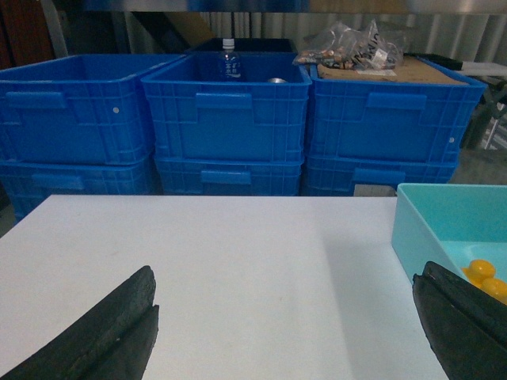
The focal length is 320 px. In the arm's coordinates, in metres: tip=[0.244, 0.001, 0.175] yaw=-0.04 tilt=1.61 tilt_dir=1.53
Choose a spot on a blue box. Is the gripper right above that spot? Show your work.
Blue box: at (415, 222)
Spot straight below the gripper: below the image
Error right in the image ≈ 0.188 m
Error up in the image ≈ 0.265 m
Image right, in the arm's axes = (cos(yaw), sin(yaw)) = (cos(-0.04), sin(-0.04)) = (0.999, -0.040)
Image up, in the arm's axes = (-sin(yaw), cos(yaw)) = (0.040, 0.999)
Move = error right * image right + error up * image up = 0.188 * (0.999, -0.040) + 0.265 * (0.040, 0.999) = (0.198, 0.257) m
New position = tip + move = (0.244, 0.001) + (0.198, 0.257) = (0.442, 0.258) m
Length of the move = sqrt(0.198^2 + 0.257^2) = 0.324 m
Lined up (within 0.02 m)? 0.324 >= 0.02, so no
